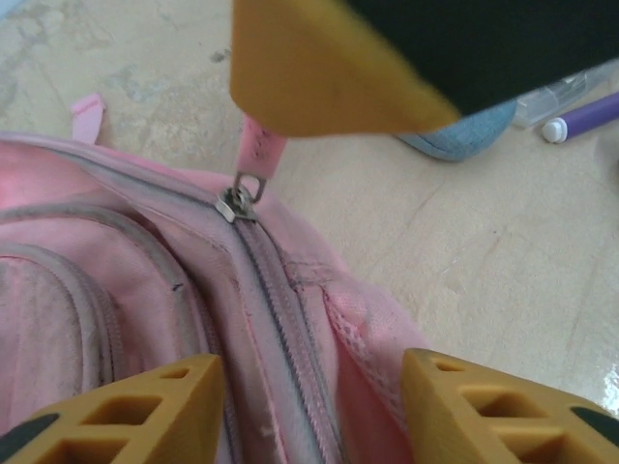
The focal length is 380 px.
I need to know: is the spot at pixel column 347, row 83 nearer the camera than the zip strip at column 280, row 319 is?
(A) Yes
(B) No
(A) Yes
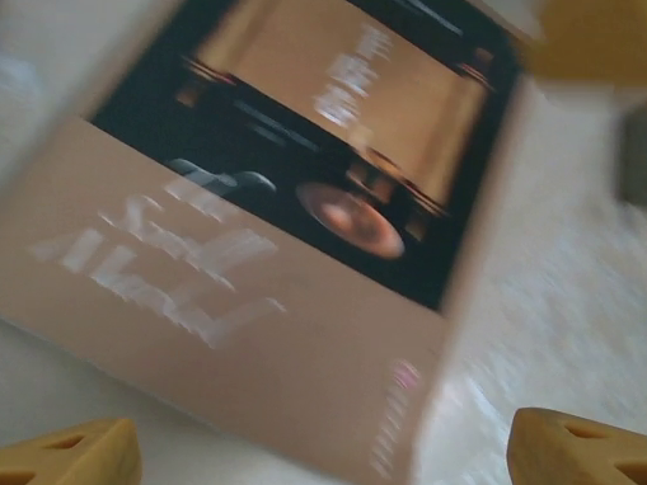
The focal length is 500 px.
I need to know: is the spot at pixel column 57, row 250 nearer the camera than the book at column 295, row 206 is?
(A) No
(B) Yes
(B) Yes
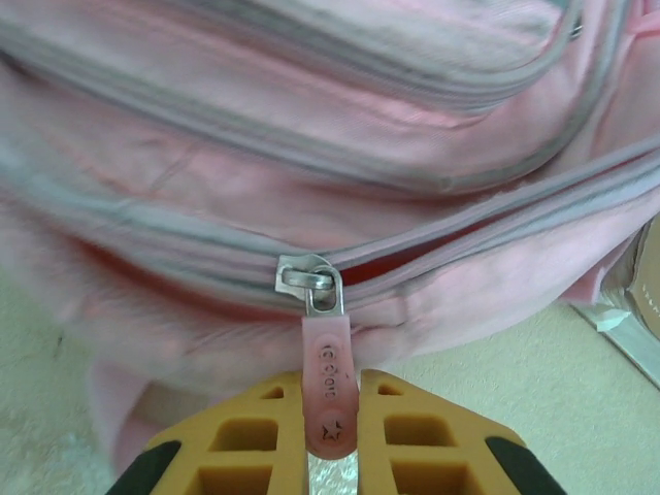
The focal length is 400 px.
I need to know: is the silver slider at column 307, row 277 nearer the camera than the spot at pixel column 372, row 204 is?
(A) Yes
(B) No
(A) Yes
